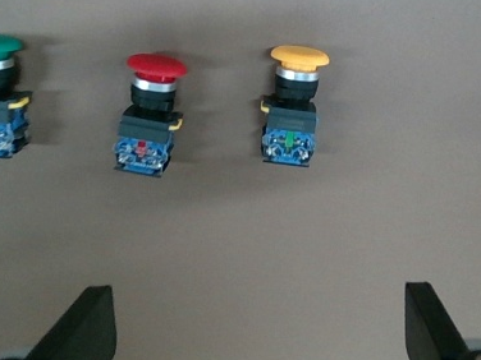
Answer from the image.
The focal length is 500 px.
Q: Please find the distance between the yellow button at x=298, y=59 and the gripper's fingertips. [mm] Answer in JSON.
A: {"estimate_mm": 186}
